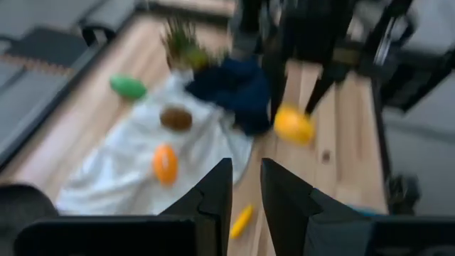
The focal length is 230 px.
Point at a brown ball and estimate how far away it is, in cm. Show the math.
Position in the image: (175, 117)
Edges: (160, 119), (191, 119)
Apparent size = 191 − 160 = 31 px
Actual size ≈ 6.4 cm
Distance from the camera = focal length × actual size ÷ apparent size = 230 × 6.4 ÷ 31 = 47.5 cm
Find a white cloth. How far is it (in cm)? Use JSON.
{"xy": [112, 187], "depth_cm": 39.9}
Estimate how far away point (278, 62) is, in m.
0.28
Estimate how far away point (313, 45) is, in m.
0.26
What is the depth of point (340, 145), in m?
0.51
